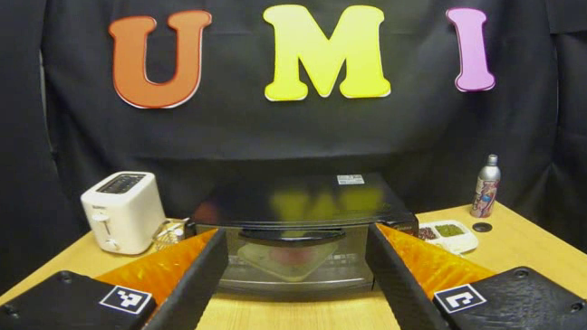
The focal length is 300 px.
Next, the distance between point (223, 226) and the small white divided dish near (448, 235). Report lengths in m.
Answer: Approximately 0.467 m
Next, the distance between the electric oven near (299, 237) and the white toaster near (123, 211). Report lengths in m.
Answer: Approximately 0.358 m
Next, the distance between point (52, 107) and the slim metal bottle near (487, 187). Report lengths in m.
Answer: Approximately 1.192 m
Next, the distance between point (286, 99) and point (342, 84). Report lengths in m.
Answer: Approximately 0.150 m
